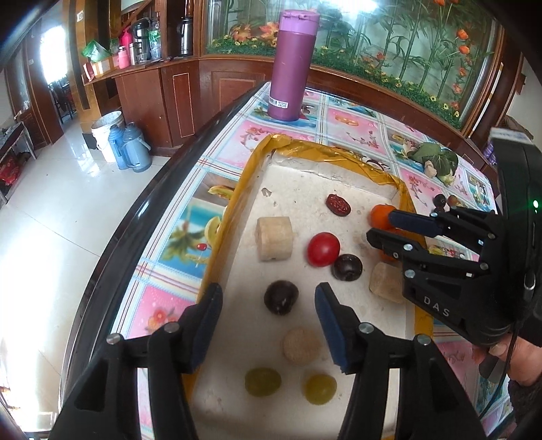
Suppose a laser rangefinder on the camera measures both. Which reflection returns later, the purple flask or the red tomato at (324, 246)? the purple flask
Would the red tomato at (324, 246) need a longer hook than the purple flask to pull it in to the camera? no
